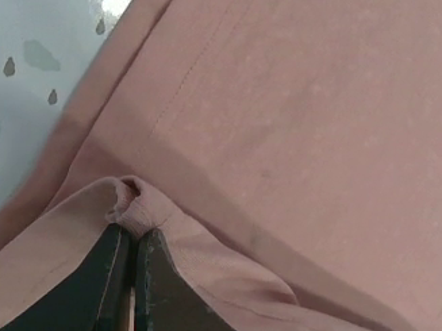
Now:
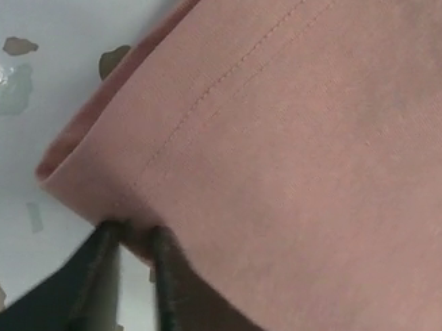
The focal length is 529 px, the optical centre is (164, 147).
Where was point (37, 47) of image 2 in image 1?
out of view
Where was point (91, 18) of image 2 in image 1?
out of view
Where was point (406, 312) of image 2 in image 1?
out of view
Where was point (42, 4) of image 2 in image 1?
out of view
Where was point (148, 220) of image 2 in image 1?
out of view
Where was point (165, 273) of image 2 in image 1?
on the gripper
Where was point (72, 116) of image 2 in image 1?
out of view
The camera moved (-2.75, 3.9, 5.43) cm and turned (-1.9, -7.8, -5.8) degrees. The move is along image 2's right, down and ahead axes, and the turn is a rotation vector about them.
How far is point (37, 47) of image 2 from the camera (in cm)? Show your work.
Match in image 1: out of view, so can't triangulate
Estimated depth ≈ 14.0 cm
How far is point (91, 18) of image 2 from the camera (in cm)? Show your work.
Match in image 1: out of view, so can't triangulate
Estimated depth ≈ 13.9 cm
